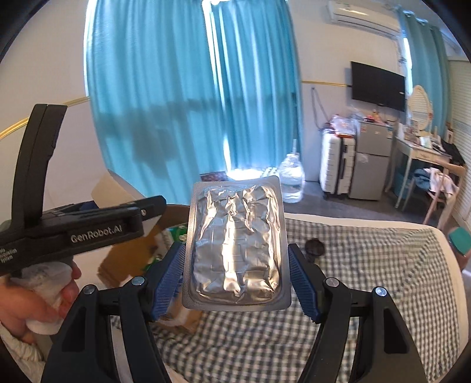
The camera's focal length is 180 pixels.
The straight-line distance between the silver foil blister pack at [235, 250] and the checked cloth at [368, 280] is 17 in.
The silver foil blister pack sits 4 in from the camera.
